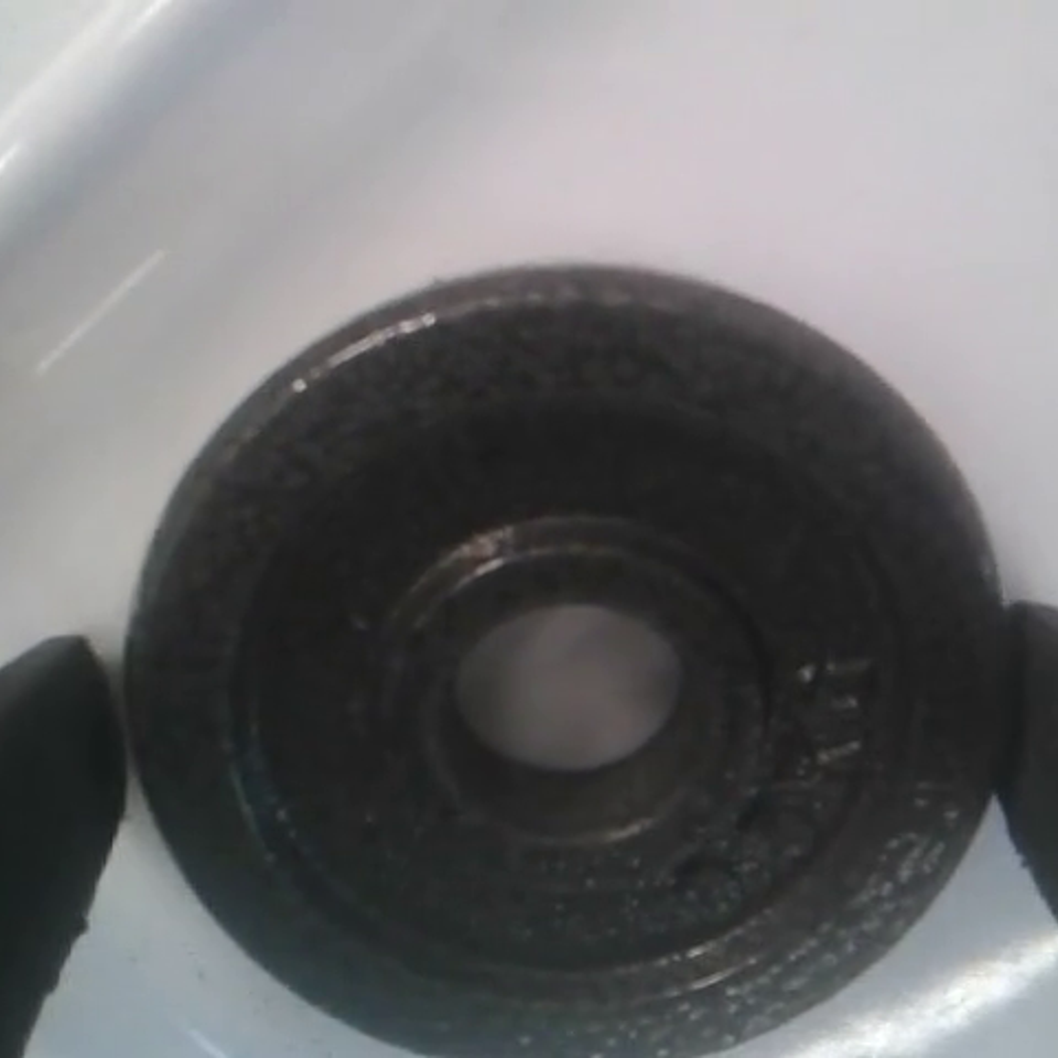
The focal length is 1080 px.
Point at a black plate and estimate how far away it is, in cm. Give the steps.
Pixel: (560, 417)
Edges: (126, 663), (1006, 663)
Apparent size = 1006 - 126 = 880 px
Physical size ~ 8.7 cm
Distance from the camera = focal length * physical size / apparent size = 1080 * 8.7 / 880 = 10.7 cm
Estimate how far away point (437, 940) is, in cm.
11.5
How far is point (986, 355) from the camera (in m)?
0.12
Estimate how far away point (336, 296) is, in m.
0.11
